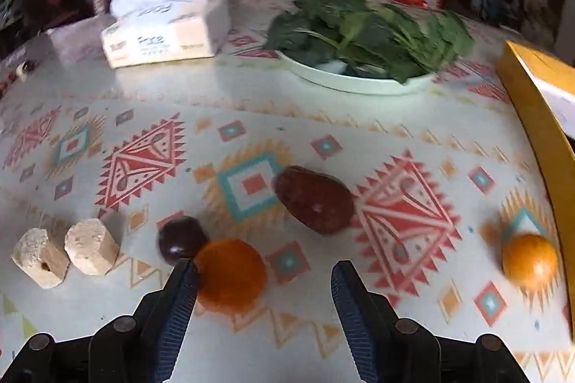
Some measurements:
Which direction, right or left, is a sideways-moving arm going if it passes over the dark round fruit at <183, 238> before the red-brown date?
(A) right
(B) left
Answer:
(A)
Suppose the red-brown date and the dark round fruit at <183, 238> trade spots. Would the red-brown date then be the one farther left in the image?
(A) no
(B) yes
Answer:
(B)
